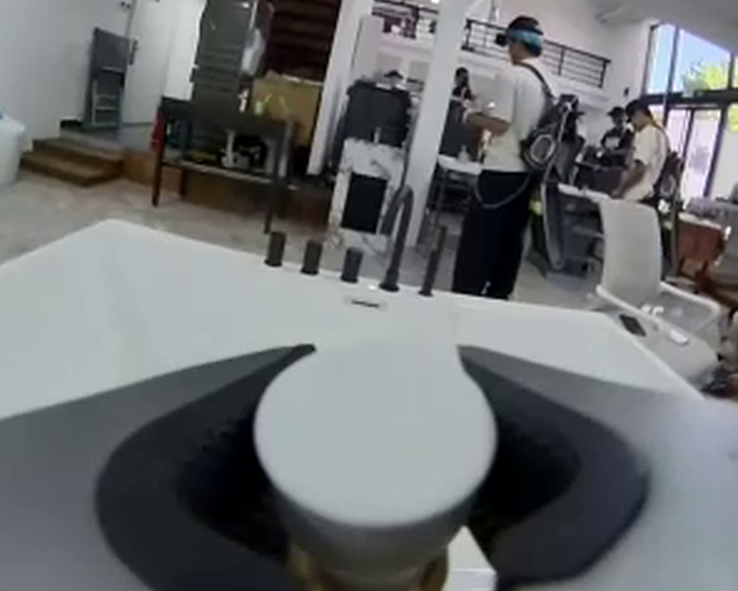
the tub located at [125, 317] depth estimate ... 3 ft
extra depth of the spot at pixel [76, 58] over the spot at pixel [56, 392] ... 6 ft
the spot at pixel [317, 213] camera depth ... 10 ft
